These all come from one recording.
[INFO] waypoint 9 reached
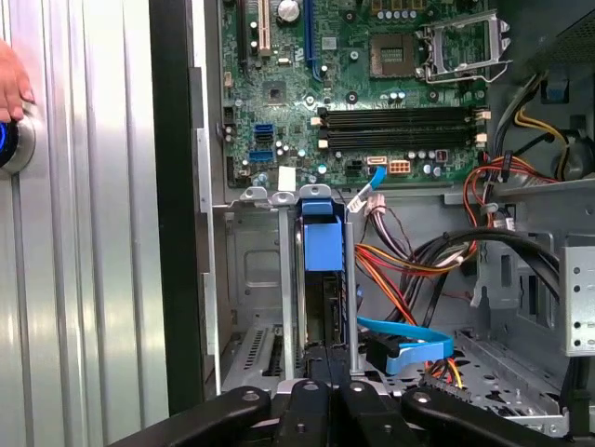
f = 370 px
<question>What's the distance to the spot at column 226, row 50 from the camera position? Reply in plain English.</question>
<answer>33.7cm.</answer>
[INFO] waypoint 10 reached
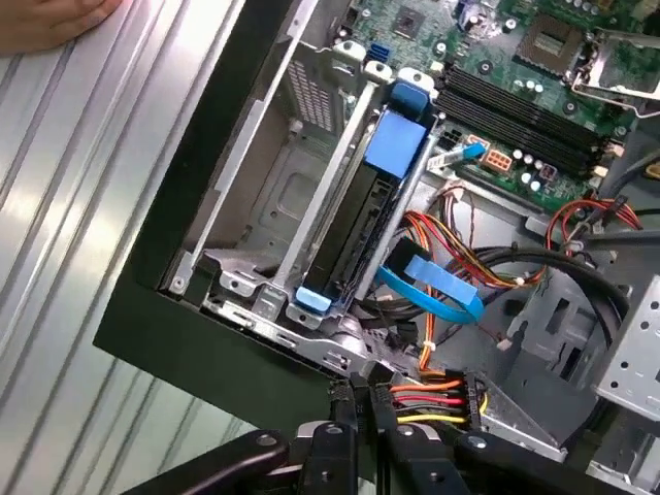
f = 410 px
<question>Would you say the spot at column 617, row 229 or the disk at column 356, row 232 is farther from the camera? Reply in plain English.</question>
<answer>The spot at column 617, row 229 is more distant.</answer>
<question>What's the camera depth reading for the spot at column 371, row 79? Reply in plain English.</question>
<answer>Approximately 19.2cm.</answer>
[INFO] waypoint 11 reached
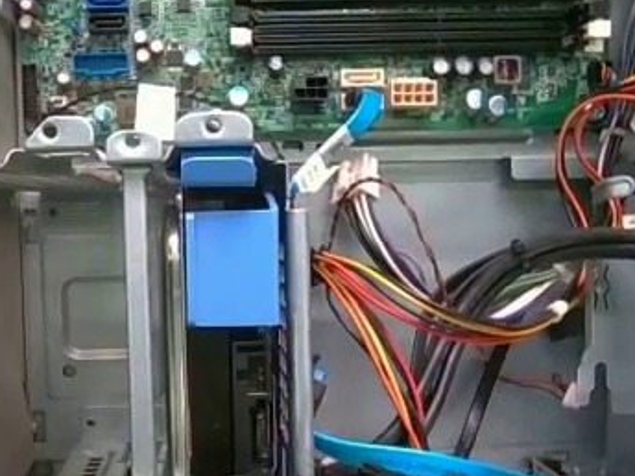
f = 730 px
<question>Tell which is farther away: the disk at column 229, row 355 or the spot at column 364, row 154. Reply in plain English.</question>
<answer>The spot at column 364, row 154 is the farther one.</answer>
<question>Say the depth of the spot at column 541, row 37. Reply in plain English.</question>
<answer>Around 31.3cm.</answer>
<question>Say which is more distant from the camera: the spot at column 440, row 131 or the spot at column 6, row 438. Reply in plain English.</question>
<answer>The spot at column 440, row 131 is more distant.</answer>
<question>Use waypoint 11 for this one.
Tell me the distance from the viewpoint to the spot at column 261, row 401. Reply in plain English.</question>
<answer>I'd estimate 16.9cm.</answer>
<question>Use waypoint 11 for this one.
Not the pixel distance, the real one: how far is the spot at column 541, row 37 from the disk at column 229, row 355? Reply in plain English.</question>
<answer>21.3cm or so.</answer>
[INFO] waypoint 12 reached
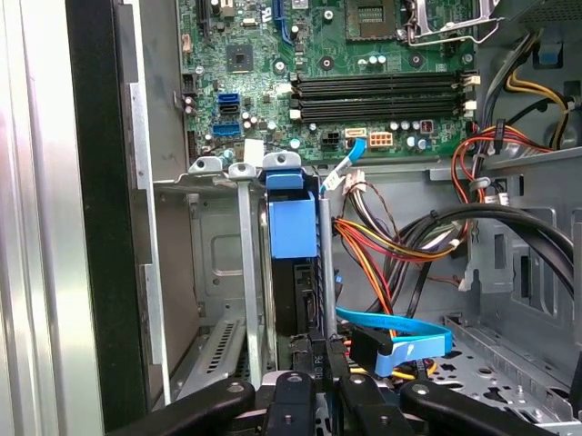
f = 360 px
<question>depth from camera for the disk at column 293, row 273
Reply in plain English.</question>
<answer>I'd estimate 16.9cm.</answer>
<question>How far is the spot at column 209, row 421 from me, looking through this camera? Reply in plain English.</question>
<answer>Roughly 9.5cm from the viewpoint.</answer>
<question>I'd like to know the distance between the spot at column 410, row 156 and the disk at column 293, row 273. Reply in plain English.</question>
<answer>Estimated: 19.0cm.</answer>
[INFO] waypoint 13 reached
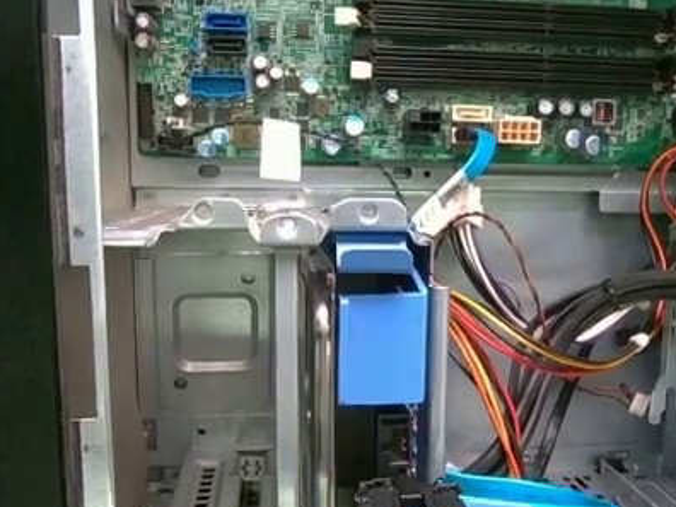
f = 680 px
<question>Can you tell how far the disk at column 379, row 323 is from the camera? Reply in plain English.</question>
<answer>About 15.3cm.</answer>
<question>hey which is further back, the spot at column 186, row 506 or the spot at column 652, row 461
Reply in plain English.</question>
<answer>The spot at column 652, row 461 is deeper.</answer>
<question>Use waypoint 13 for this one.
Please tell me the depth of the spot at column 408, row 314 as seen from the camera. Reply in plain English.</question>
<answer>15.4cm or so.</answer>
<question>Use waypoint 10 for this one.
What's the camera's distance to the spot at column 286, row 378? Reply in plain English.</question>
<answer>17.8cm, roughly.</answer>
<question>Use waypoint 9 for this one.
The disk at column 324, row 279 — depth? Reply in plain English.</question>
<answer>Looks like 20.8cm.</answer>
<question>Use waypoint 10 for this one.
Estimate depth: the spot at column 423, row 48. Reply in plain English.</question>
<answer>I'd estimate 32.5cm.</answer>
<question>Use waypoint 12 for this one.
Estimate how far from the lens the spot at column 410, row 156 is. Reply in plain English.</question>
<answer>Estimated at 30.8cm.</answer>
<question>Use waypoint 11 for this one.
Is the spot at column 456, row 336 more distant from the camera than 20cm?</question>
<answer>yes</answer>
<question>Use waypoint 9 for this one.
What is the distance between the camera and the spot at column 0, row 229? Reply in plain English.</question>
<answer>36.0cm.</answer>
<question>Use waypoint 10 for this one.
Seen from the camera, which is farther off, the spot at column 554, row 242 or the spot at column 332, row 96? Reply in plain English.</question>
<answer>The spot at column 554, row 242 is the farther one.</answer>
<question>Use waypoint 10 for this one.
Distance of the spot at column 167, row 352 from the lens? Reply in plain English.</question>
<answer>Roughly 17.9cm.</answer>
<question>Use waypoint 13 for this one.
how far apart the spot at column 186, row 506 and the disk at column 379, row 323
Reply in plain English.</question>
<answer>Just about 14.8cm.</answer>
